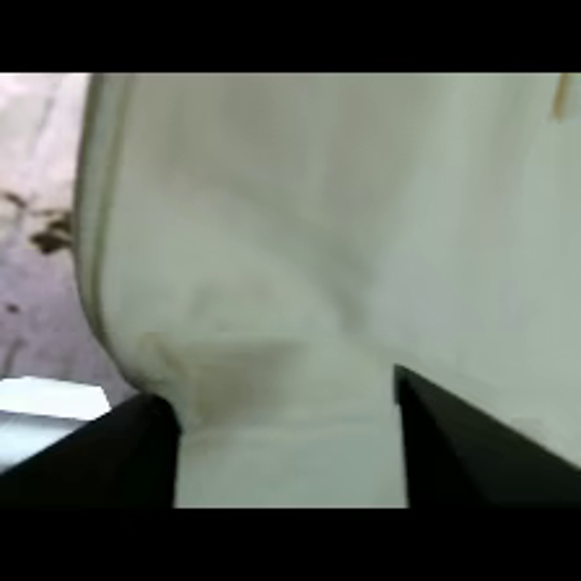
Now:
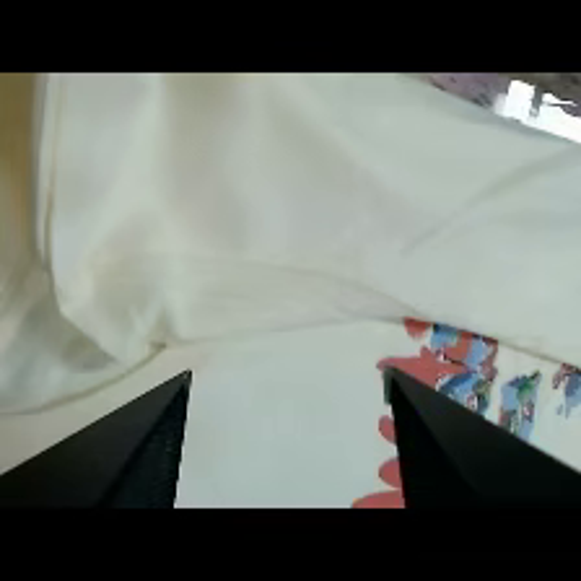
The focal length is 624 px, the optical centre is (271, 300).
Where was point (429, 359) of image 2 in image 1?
out of view
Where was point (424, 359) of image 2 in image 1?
out of view
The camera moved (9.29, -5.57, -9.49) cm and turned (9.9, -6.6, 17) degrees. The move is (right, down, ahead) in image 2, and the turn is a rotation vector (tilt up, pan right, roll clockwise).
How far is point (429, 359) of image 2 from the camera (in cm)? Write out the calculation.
In image 1: out of view, so can't triangulate
Depth by eye ≈ 35.1 cm
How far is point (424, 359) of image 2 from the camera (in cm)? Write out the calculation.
In image 1: out of view, so can't triangulate
Depth by eye ≈ 35.0 cm
